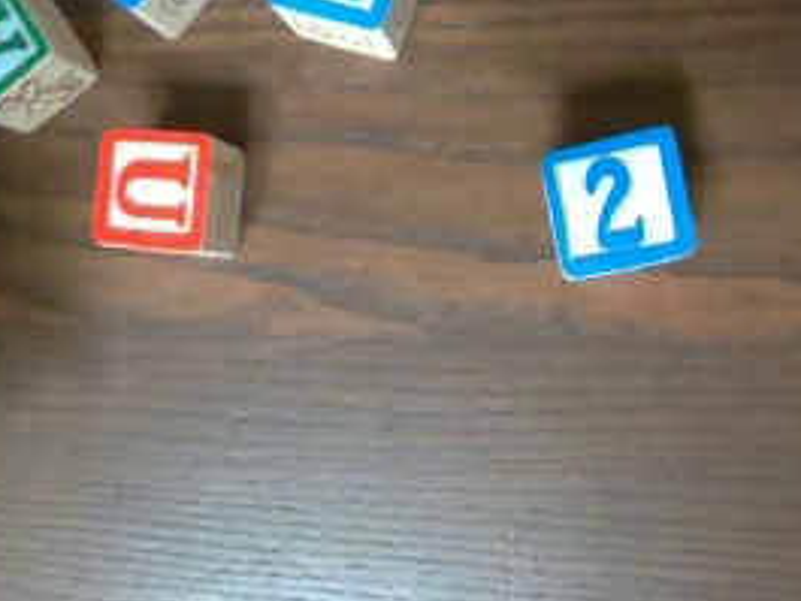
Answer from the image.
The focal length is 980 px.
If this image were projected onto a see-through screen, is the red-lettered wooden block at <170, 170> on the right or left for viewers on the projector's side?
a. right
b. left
b.

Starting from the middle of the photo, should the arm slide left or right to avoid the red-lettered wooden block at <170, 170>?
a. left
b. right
b.

